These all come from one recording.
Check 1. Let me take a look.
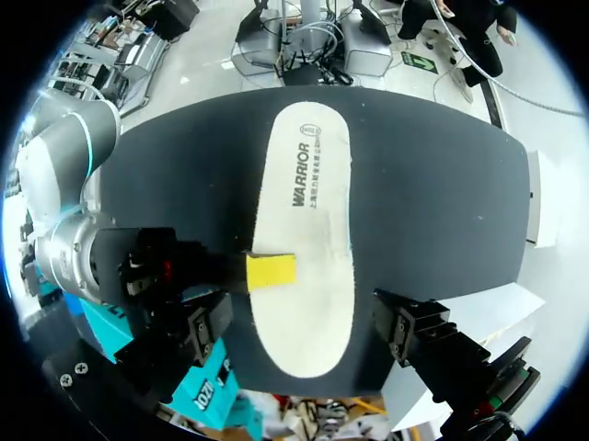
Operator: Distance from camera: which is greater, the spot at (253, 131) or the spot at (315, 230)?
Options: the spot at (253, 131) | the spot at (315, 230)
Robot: the spot at (253, 131)
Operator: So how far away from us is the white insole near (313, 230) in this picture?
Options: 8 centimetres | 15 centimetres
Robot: 15 centimetres
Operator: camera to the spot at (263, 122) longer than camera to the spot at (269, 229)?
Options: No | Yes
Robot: Yes
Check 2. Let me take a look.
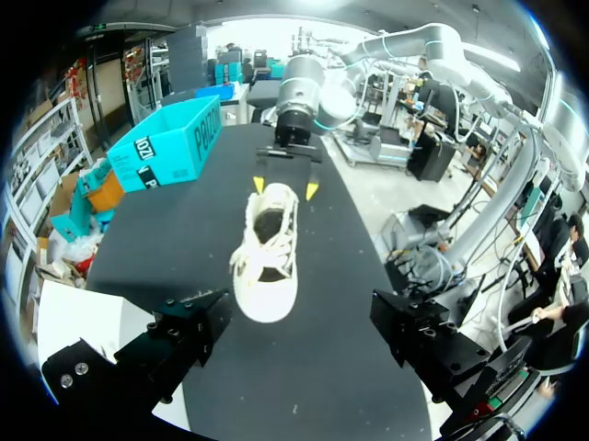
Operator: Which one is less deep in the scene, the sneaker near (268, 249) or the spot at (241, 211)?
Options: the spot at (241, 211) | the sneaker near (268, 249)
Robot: the sneaker near (268, 249)
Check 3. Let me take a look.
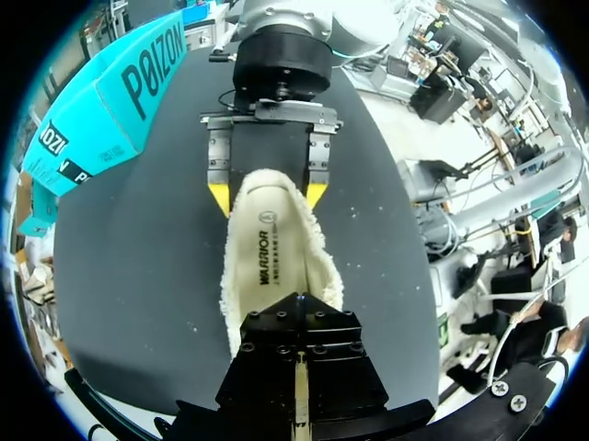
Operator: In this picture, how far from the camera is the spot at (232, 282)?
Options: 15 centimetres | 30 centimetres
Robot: 15 centimetres
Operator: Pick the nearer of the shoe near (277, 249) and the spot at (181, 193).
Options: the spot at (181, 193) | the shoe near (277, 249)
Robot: the shoe near (277, 249)
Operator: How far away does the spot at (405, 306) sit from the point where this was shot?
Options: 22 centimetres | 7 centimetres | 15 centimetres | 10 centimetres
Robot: 22 centimetres
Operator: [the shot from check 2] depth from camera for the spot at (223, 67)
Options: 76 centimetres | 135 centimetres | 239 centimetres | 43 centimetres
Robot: 135 centimetres
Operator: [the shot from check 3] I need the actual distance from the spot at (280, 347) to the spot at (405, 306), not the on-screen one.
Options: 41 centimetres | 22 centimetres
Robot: 22 centimetres
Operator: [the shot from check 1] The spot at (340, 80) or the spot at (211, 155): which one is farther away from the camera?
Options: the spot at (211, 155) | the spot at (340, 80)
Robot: the spot at (340, 80)
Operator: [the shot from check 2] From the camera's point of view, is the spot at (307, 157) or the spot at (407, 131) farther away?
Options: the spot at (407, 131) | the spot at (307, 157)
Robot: the spot at (407, 131)
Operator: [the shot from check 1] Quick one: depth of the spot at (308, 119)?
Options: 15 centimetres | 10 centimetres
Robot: 15 centimetres
